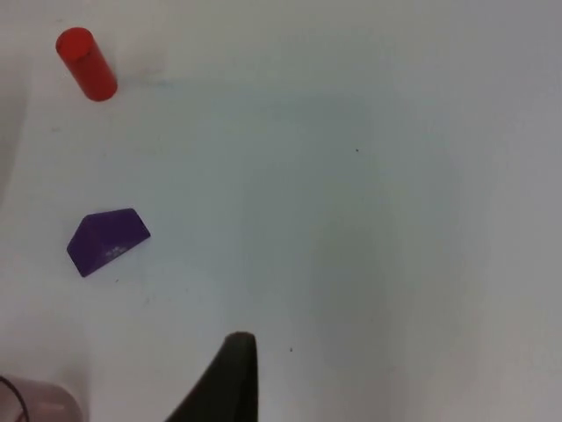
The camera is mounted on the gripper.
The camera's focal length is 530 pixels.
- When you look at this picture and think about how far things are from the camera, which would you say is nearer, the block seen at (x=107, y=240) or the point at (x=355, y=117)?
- the block seen at (x=107, y=240)
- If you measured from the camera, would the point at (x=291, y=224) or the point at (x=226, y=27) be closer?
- The point at (x=291, y=224) is closest.
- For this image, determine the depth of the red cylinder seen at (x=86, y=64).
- Approximately 418 mm.
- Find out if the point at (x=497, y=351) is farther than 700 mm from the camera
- No
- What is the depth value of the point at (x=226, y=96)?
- Estimated at 462 mm.
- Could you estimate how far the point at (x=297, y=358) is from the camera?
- About 385 mm.
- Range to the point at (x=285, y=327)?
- It's 393 mm away.
